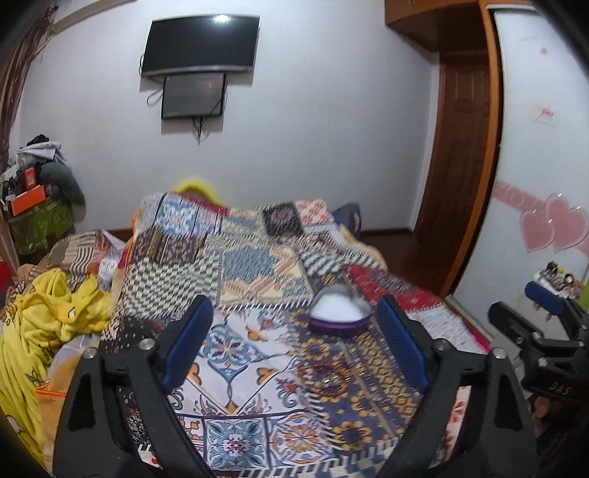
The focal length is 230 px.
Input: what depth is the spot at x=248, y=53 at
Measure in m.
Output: About 1.045 m.
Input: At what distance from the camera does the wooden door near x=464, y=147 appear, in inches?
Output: About 56.0 in.
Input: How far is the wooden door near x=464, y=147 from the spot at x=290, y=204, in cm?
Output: About 166.6 cm.
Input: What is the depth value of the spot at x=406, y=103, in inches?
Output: About 62.5 in.
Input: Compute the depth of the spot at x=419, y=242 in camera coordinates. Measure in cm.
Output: About 207.1 cm.
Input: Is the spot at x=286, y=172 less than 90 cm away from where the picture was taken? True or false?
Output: False.
